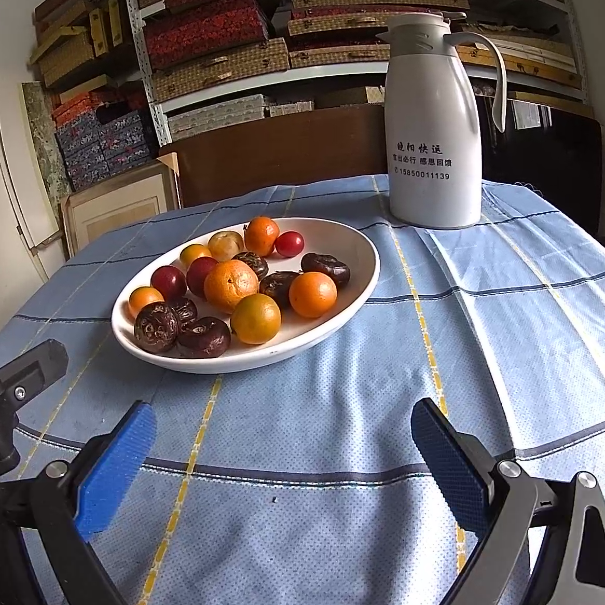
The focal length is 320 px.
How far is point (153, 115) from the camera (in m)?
1.033
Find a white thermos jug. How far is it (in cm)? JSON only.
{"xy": [434, 140], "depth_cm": 31.4}
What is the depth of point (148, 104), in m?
1.053
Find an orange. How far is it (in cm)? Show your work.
Pixel: (313, 292)
Edge pixels: (293, 309), (330, 279)
Apparent size = √((330 - 293)² + (309 - 279)²) = 48 px
Physical size ≈ 3.7 cm
Depth = focal length · physical size / apparent size = 320 · 3.7 / 48 = 24.7 cm
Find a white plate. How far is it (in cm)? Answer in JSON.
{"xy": [324, 236], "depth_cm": 35.2}
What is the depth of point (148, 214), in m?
1.175
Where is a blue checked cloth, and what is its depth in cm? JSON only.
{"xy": [310, 517], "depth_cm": 14.0}
